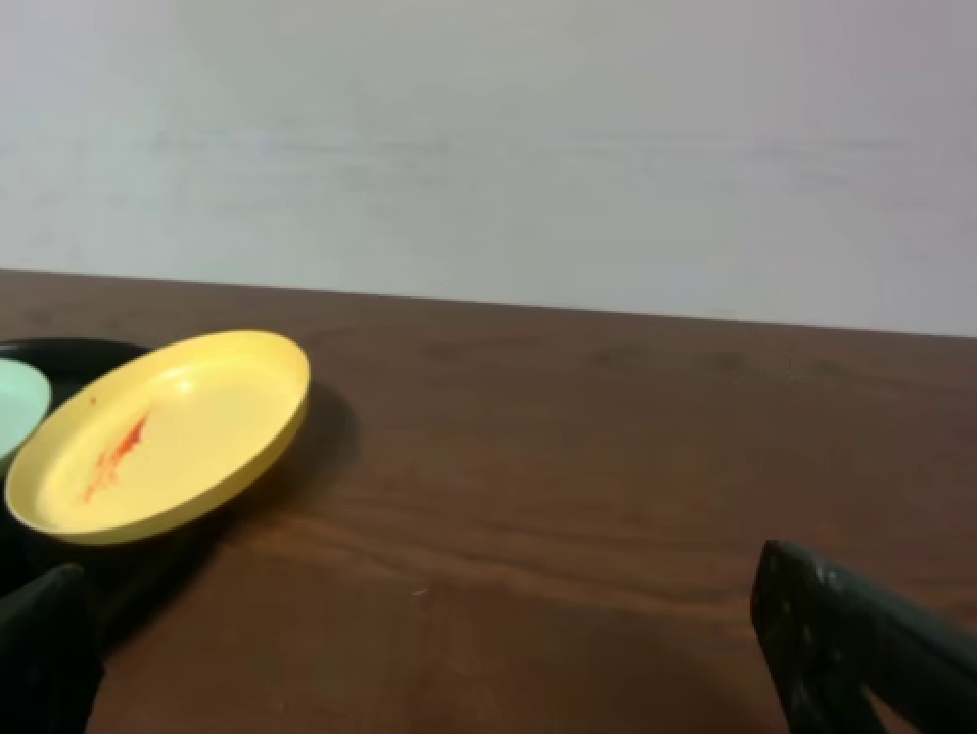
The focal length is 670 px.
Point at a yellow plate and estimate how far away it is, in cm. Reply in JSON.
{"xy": [162, 434], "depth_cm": 40.8}
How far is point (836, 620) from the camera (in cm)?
7.6
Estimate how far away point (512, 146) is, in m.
0.554
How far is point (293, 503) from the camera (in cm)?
37.8
